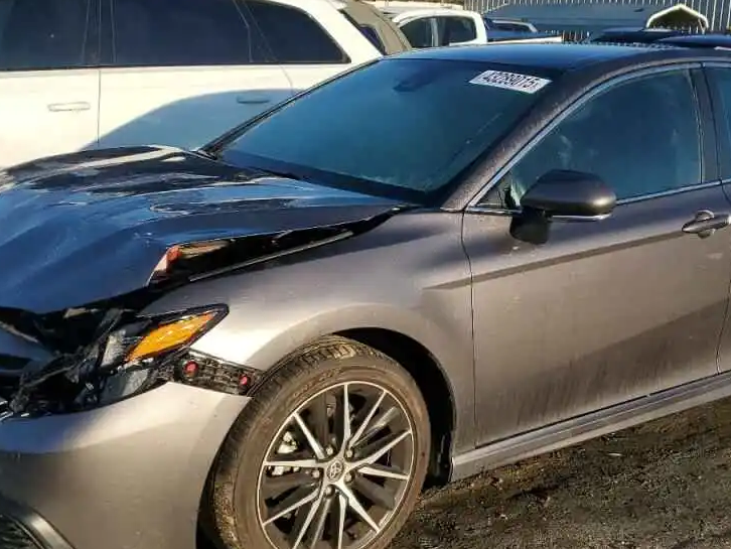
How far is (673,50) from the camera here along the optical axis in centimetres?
416

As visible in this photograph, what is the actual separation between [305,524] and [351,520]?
18cm

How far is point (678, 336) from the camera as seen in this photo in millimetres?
3868

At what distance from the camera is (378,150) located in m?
3.85

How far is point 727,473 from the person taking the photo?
403cm

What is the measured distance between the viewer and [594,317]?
3589mm

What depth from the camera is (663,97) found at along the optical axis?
13.1ft

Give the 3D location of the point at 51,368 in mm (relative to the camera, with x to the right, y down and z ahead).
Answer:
(-821, 246, 2740)

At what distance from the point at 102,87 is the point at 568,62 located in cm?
341

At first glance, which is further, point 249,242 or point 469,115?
point 469,115

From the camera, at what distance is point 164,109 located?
656 centimetres

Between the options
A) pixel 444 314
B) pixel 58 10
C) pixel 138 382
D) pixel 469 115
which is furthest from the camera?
pixel 58 10

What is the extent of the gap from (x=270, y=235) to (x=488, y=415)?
967 mm

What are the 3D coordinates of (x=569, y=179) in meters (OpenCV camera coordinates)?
(0.67, -0.31, 3.36)

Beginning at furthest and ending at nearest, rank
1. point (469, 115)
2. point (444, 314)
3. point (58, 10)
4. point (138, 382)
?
1. point (58, 10)
2. point (469, 115)
3. point (444, 314)
4. point (138, 382)

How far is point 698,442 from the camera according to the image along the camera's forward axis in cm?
434

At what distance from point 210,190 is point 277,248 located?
1.68 feet

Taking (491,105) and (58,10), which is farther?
(58,10)

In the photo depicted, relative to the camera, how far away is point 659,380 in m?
3.87

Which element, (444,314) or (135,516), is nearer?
(135,516)

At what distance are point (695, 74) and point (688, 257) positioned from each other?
809 millimetres

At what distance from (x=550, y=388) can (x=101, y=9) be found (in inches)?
167

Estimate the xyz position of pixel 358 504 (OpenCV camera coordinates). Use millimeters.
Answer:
(-19, 705, 3148)
